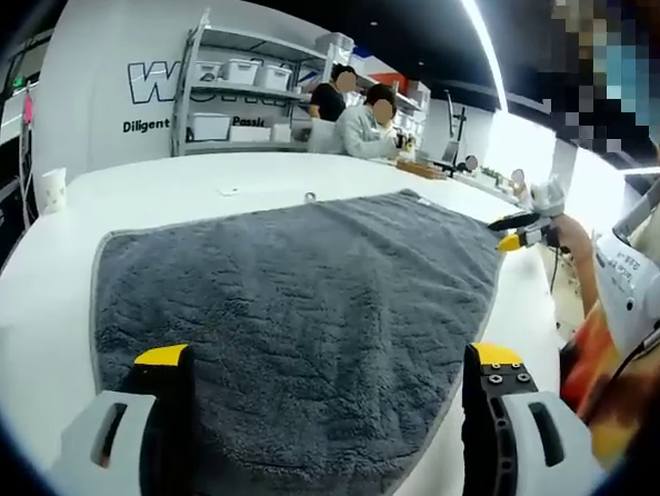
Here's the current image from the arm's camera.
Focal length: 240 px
For the shelving located at (243, 90) versus the grey towel located at (299, 303), closer to the camera is the grey towel.
Seen from the camera, the point at (270, 426) lies at a depth of 0.09 m.
Between the point at (225, 121) and the point at (419, 121), the nearer to the camera turns out to be the point at (225, 121).
Seen from the camera, the point at (457, 145) lies at a depth of 1.91 m.
Between the point at (207, 149) and the point at (301, 238), the one closer to the camera is the point at (301, 238).
The z-distance from the camera to the point at (298, 420) is 0.10 m.
